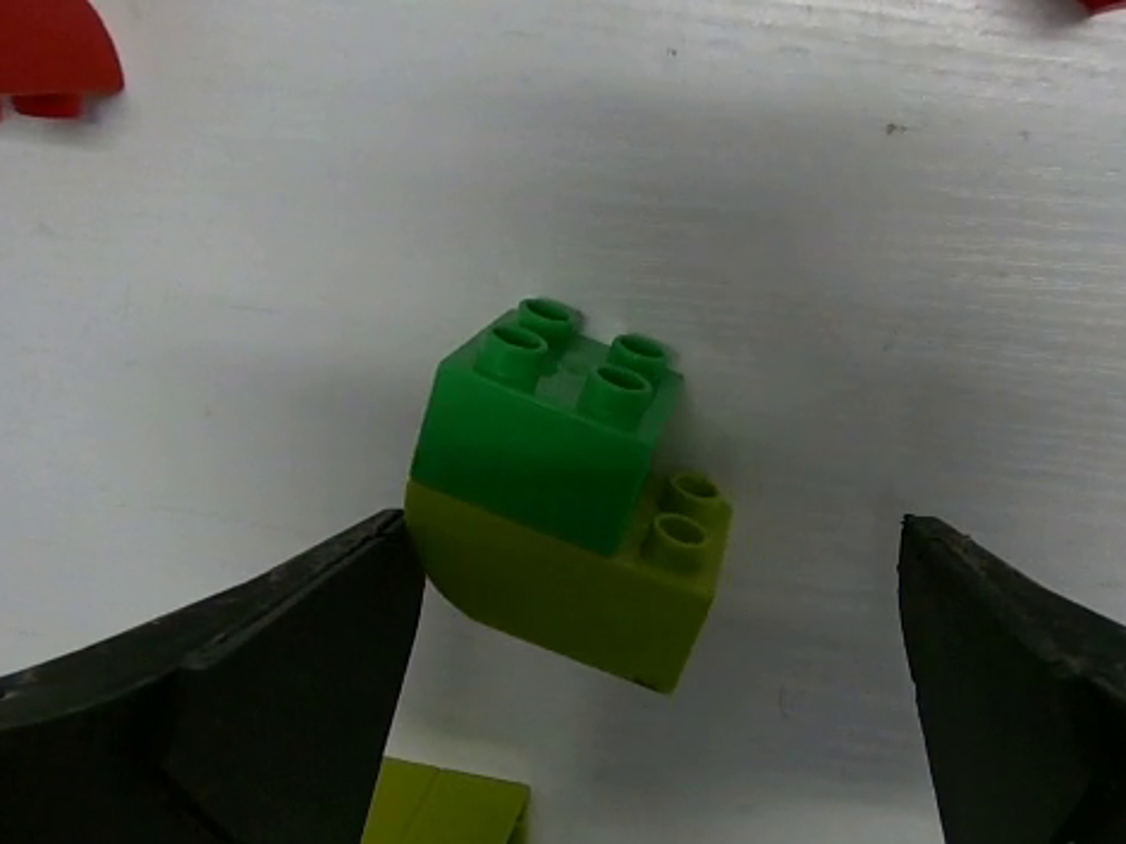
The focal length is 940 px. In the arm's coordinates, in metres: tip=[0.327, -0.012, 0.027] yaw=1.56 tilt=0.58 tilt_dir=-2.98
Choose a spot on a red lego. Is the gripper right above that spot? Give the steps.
Red lego: at (25, 39)
Going straight down, the gripper lands at: (655, 535)
Error right in the image: about -0.091 m
Error up in the image: about 0.074 m
Image right, in the arm's axes = (cos(yaw), sin(yaw)) = (cos(1.56), sin(1.56)) = (0.011, 1.000)
Image up, in the arm's axes = (-sin(yaw), cos(yaw)) = (-1.000, 0.011)
Move = error right * image right + error up * image up = -0.091 * (0.011, 1.000) + 0.074 * (-1.000, 0.011) = (-0.075, -0.090) m
Goal = tip + move = (0.327, -0.012) + (-0.075, -0.090) = (0.252, -0.102) m
Length of the move = sqrt((-0.075)^2 + (-0.090)^2) = 0.117 m
Lined up (within 0.02 m)? 0.117 >= 0.02, so no
